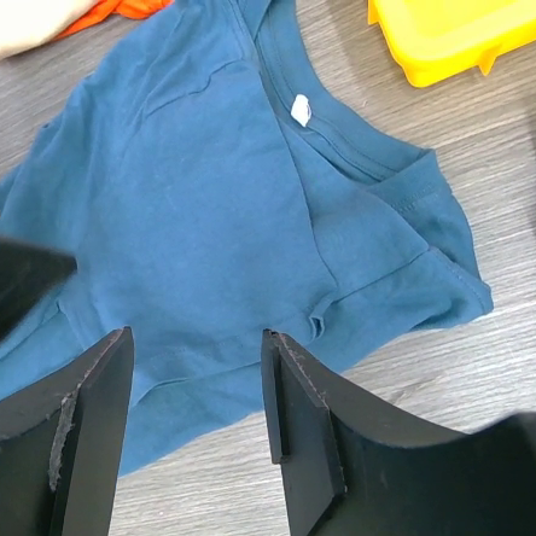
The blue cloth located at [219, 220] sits 185 millimetres from the gripper's fingertips.
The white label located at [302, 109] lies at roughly 304 millimetres from the camera.
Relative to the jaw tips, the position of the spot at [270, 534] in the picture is lower.
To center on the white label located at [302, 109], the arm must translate right.
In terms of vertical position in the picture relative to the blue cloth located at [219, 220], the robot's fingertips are further down.
